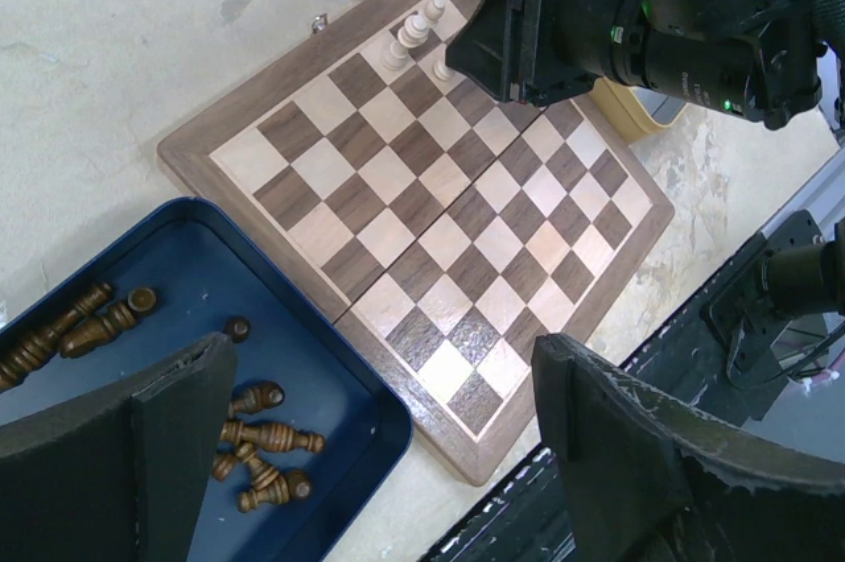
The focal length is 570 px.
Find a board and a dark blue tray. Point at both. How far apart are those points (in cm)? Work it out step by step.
Board: at (456, 213), depth ≈ 39.0 cm
Dark blue tray: at (184, 255), depth ≈ 33.0 cm
Offset in the image plane ≈ 16.5 cm
Depth offset = 39.0 − 33.0 = 6.0 cm
Total distance = √(offset in the image plane² + depth offset²) = √(16.5² + 6.0²) = 17.6 cm
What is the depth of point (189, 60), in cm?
35.8
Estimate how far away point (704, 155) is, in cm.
54.9
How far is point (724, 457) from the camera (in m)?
0.071
